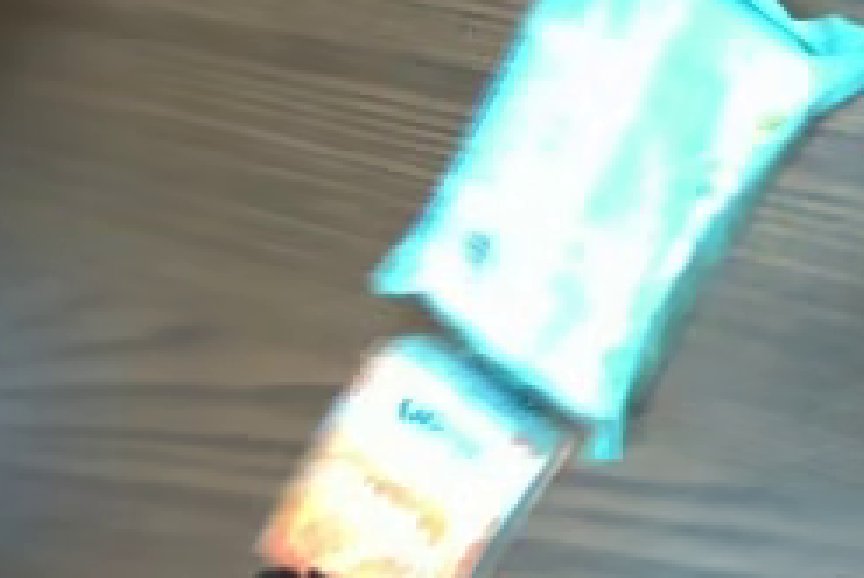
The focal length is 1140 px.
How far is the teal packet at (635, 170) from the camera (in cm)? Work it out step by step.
Real size ≈ 6.7 cm
Edge pixels: (498, 78), (728, 232)
Size in the image = sqrt((728 - 498)^2 + (232 - 78)^2) = 277 px
Depth = focal length * real size / size in the image = 1140 * 6.7 / 277 = 27.6 cm
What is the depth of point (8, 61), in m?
0.370
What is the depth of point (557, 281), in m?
0.281
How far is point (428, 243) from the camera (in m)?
0.296
